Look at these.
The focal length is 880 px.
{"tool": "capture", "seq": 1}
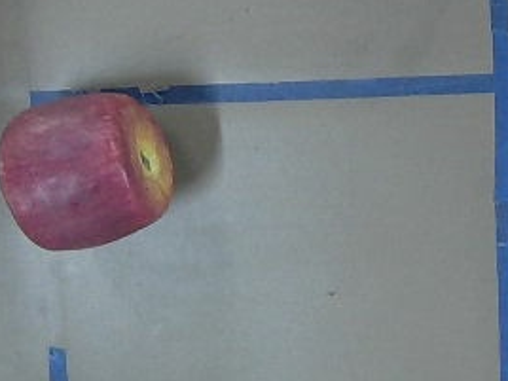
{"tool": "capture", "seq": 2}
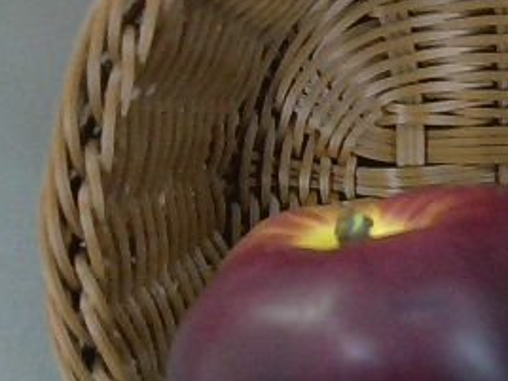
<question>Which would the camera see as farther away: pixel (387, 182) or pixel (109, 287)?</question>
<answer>Pixel (387, 182).</answer>
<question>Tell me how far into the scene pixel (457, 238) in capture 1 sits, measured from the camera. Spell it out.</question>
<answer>Forty-six centimetres.</answer>
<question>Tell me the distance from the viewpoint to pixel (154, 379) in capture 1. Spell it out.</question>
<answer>Fifty centimetres.</answer>
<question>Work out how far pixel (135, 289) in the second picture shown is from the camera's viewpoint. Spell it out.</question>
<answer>Twenty-two centimetres.</answer>
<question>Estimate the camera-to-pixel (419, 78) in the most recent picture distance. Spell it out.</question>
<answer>Twenty-four centimetres.</answer>
